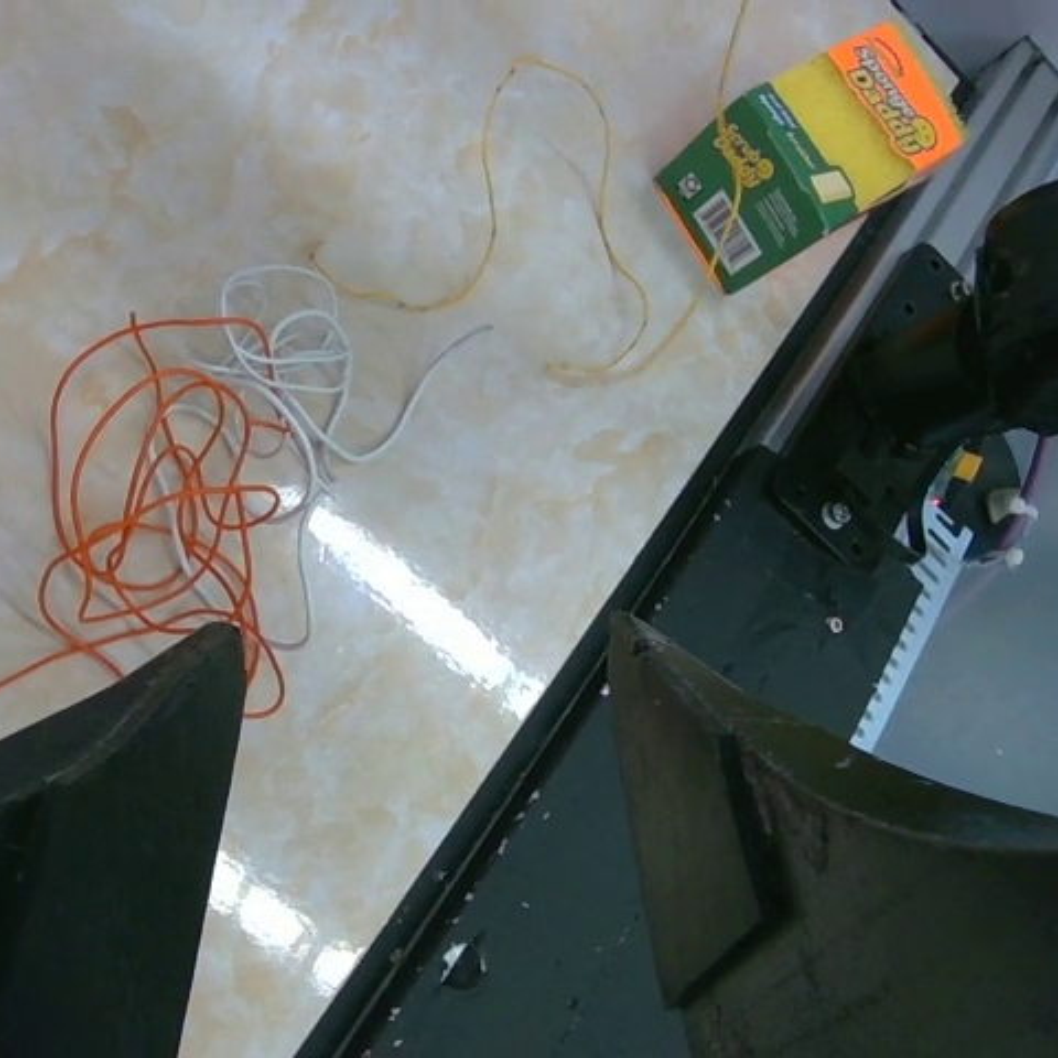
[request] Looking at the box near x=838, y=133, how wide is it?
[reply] Just about 6.9 centimetres.
